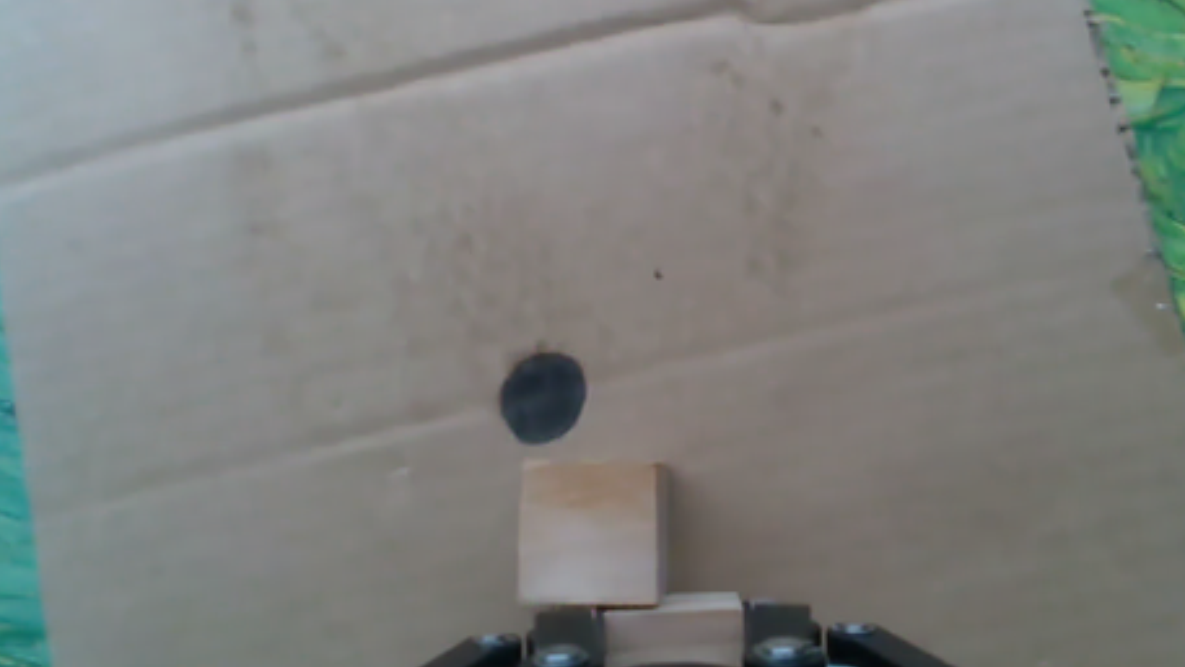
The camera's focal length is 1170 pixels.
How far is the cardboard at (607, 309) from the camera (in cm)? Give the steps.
Real size: about 28.8 cm
Edge pixels: (10, 311), (1156, 309)
Size in the image = sqrt((1156 - 10)^2 + (311 - 309)^2) = 1146 px
Distance from the camera = focal length * real size / size in the image = 1170 * 28.8 / 1146 = 29.4 cm
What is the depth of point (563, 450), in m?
0.287
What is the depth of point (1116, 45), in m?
0.300
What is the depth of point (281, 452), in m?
0.291
